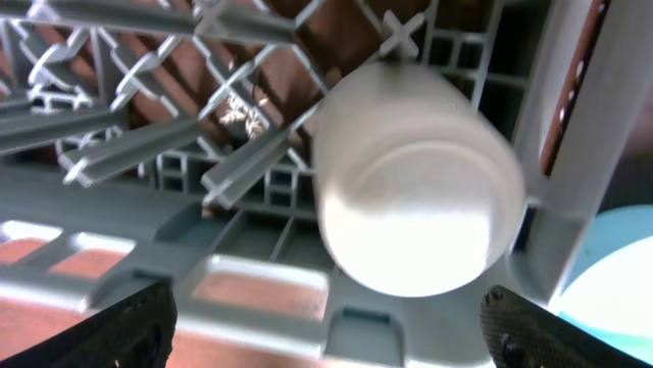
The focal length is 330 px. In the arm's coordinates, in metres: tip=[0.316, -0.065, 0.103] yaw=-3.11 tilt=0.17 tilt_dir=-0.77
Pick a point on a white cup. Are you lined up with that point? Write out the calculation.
White cup: at (420, 188)
Where the gripper would land: (349, 181)
Offset right in the image ≈ 0.025 m
Offset up in the image ≈ 0.033 m (measured in the arm's xy plane; from this camera angle, the point appears below the landing spot)
Image right, in the arm's axes = (cos(yaw), sin(yaw)) = (cos(-3.11), sin(-3.11)) = (-1.000, -0.032)
Image up, in the arm's axes = (-sin(yaw), cos(yaw)) = (0.032, -1.000)
Move = offset right * image right + offset up * image up = 0.025 * (-1.000, -0.032) + 0.033 * (0.032, -1.000) = (-0.024, -0.034) m
Target = tip + move = (0.316, -0.065) + (-0.024, -0.034) = (0.292, -0.099) m
Length of the move = sqrt((-0.024)^2 + (-0.034)^2) = 0.042 m
Lined up (within 0.02 m)? 0.042 >= 0.02, so no
